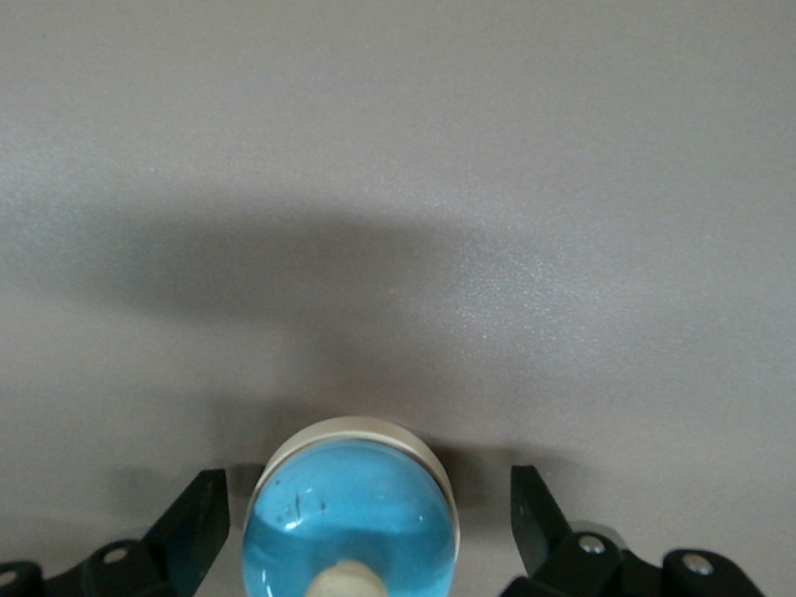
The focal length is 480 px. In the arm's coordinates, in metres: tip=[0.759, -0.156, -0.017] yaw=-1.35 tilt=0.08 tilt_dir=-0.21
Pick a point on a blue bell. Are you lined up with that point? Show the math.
Blue bell: pixel (350, 524)
Spot straight below the gripper: (369, 475)
Error right in the picture ≈ -0.004 m
Error up in the picture ≈ 0.007 m (measured parallel to the ground, though from here the point appears below the landing spot)
Picture right, in the arm's axes = (cos(yaw), sin(yaw)) = (cos(-1.35), sin(-1.35)) = (0.219, -0.976)
Picture up, in the arm's axes = (-sin(yaw), cos(yaw)) = (0.976, 0.219)
Move = error right · picture right + error up · picture up = -0.004 · (0.219, -0.976) + 0.007 · (0.976, 0.219) = (0.006, 0.005) m
Target = tip + move = (0.759, -0.156) + (0.006, 0.005) = (0.765, -0.151) m
Distance to move = √(0.006² + 0.005²) = 0.008 m
Lined up (within 0.02 m)? 0.008 < 0.02, so yes
